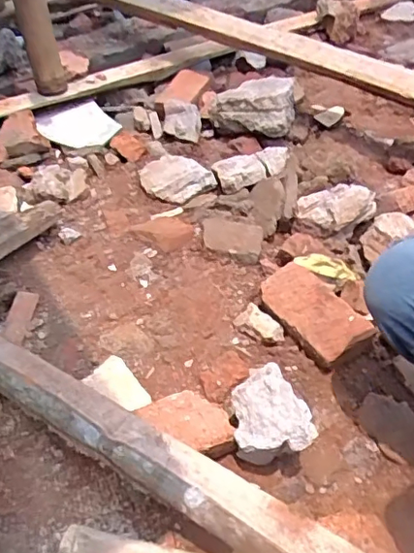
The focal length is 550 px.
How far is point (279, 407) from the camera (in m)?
0.620
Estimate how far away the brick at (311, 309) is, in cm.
78.1
